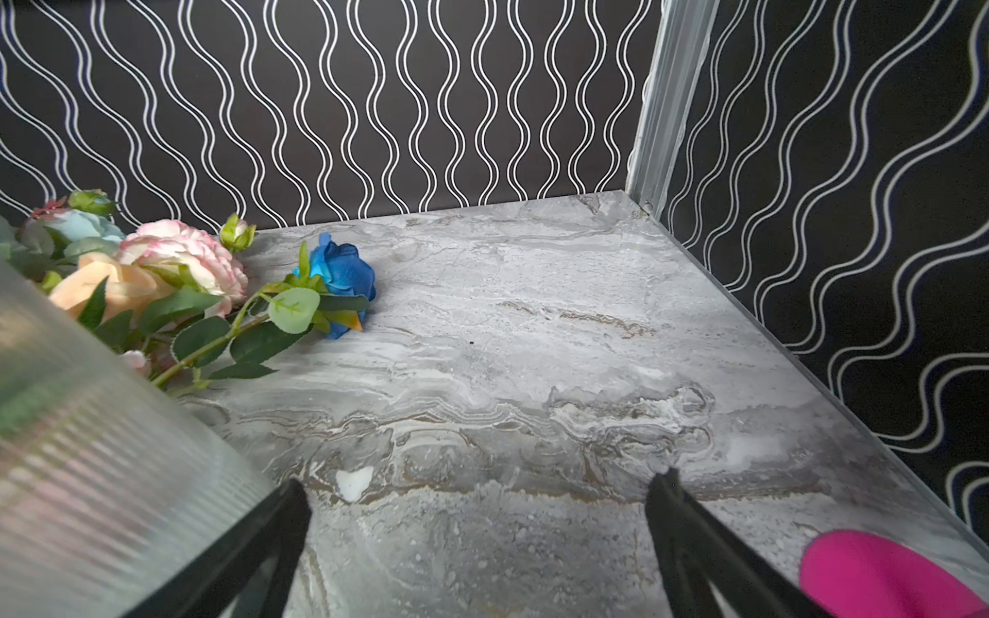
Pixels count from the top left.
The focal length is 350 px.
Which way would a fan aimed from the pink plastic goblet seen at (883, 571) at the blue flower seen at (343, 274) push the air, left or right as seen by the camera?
left

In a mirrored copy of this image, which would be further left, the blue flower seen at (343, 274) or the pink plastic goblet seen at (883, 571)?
the pink plastic goblet

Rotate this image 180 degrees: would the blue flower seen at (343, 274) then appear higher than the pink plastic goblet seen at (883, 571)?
no

